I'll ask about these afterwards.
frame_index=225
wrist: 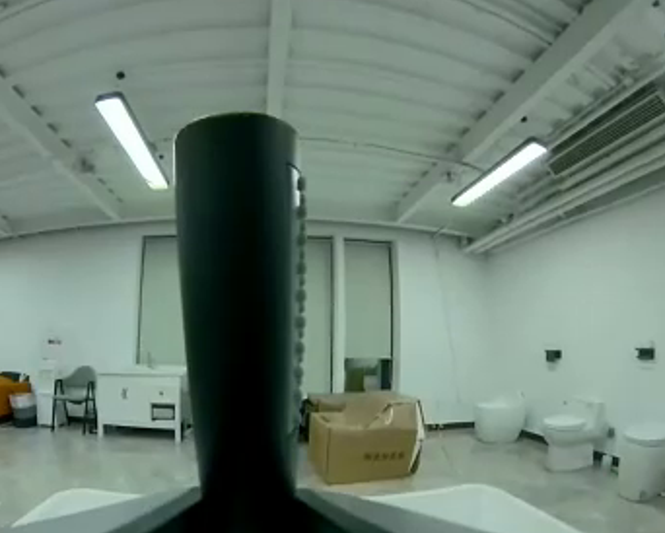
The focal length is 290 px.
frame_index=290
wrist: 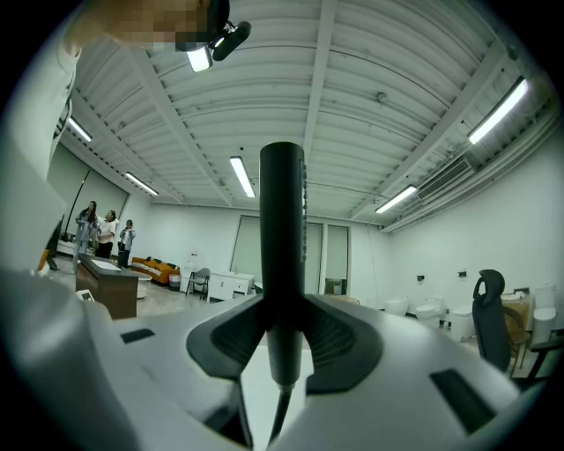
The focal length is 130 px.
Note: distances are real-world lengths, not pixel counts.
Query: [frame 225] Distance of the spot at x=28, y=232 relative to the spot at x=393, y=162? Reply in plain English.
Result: Around 4.68 m, point to point.
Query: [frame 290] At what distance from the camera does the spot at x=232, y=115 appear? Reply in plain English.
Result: Estimated at 1.39 m.
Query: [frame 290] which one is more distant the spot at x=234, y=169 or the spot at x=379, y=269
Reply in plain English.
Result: The spot at x=379, y=269 is further.
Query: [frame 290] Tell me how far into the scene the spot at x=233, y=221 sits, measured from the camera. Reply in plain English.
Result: The depth is 3.80 m.
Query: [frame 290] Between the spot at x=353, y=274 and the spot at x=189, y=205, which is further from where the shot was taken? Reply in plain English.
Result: That would be the spot at x=189, y=205.
